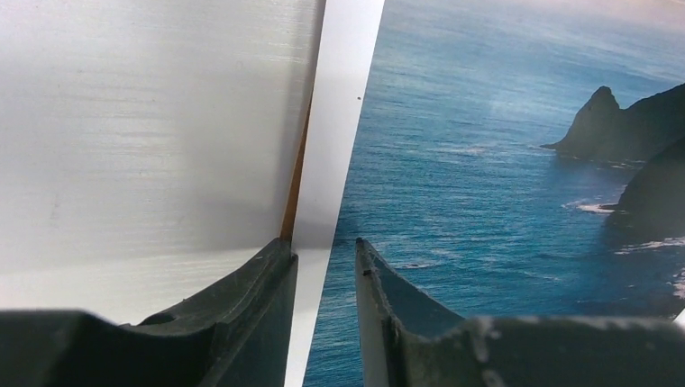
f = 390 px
Operator: What is the depth value of pixel (53, 191) in metres?
Robot: 0.119
Operator: What is the depth value of pixel (263, 206) in metres?
Robot: 0.141
Operator: What is the depth value of pixel (198, 22) in metres?
Robot: 0.105
Operator: What is the depth value of pixel (606, 118) in metres?
Robot: 0.158
